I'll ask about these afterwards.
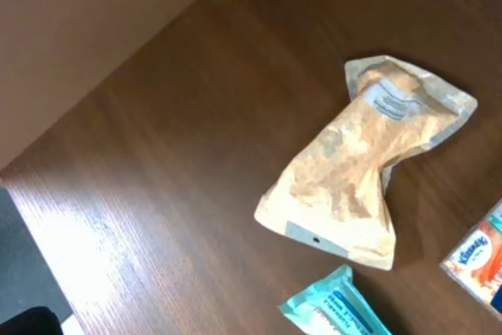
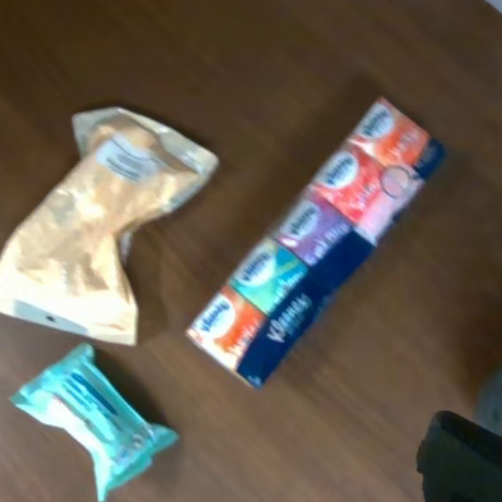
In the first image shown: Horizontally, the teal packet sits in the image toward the right.
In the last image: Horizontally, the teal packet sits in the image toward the left.
